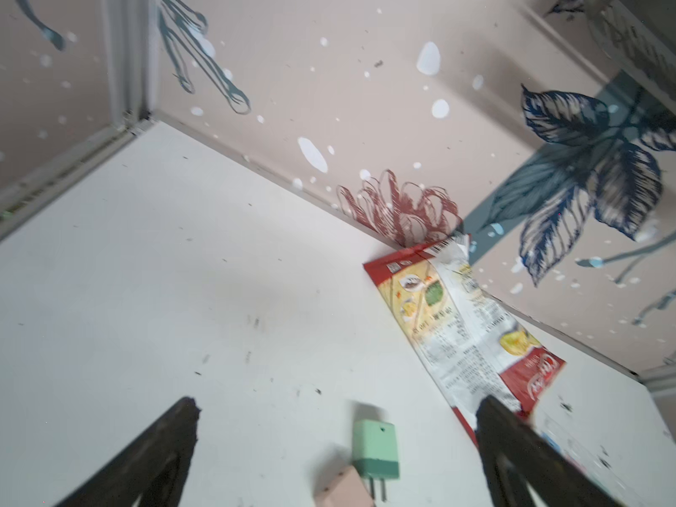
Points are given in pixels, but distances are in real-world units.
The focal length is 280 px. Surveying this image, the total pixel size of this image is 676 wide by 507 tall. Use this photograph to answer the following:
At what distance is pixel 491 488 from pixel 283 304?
0.934 feet

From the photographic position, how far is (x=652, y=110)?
35.8 centimetres

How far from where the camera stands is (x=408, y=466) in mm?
317

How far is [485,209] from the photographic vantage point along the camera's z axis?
0.486 meters

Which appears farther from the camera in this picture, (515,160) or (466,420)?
(515,160)

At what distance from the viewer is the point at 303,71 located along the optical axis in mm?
382

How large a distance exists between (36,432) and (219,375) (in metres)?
0.125

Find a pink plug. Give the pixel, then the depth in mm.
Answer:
(341, 491), 251 mm

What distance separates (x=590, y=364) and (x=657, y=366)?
232 millimetres

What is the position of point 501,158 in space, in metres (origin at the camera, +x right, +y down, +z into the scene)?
(0.243, -0.133, 0.424)

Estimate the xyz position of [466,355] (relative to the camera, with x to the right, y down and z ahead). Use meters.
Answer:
(0.179, 0.133, 0.404)

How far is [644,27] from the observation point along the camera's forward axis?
195mm

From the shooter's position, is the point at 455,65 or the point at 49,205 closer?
the point at 49,205

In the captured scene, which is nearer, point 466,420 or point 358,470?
point 358,470

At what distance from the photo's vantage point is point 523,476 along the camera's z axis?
0.073 m

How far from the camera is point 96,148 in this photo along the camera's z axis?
15.21 inches

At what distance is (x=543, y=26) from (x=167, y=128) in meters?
0.495

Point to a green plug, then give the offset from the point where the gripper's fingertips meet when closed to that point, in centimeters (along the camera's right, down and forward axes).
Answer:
(375, 448), offset (3.8, 12.9, 18.8)

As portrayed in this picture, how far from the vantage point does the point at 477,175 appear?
0.449 metres
